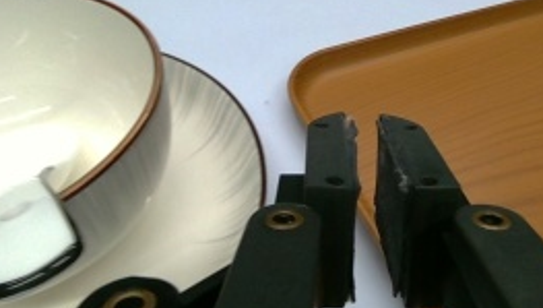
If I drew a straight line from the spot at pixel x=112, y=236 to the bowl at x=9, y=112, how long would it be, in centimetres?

8.2 cm

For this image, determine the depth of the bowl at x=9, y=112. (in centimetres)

18.9 cm

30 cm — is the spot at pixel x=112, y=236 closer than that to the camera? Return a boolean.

True

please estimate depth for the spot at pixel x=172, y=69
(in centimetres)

21.7 cm

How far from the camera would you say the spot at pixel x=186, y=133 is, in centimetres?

21.2 cm

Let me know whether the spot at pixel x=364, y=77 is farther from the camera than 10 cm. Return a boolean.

True

